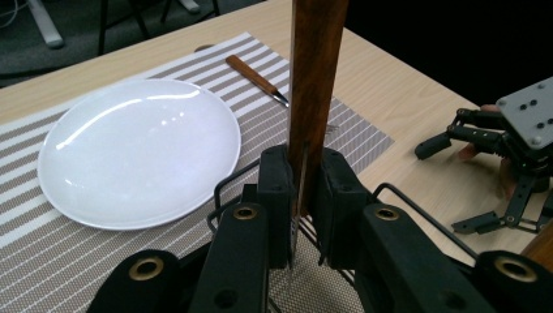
Input: Is the breadth of the white plate at [138, 153] smaller than 9.8 centimetres?
Output: No.
Input: Compute the depth of the brown wooden handle at [232, 60] in camera coordinates. Tell me briefly.
Output: Maybe 41.1 centimetres.
Input: Check which of the white plate at [138, 153] and the striped placemat at [60, 256] is farther from the camera. Answer in a sentence.
Output: The white plate is the farther one.
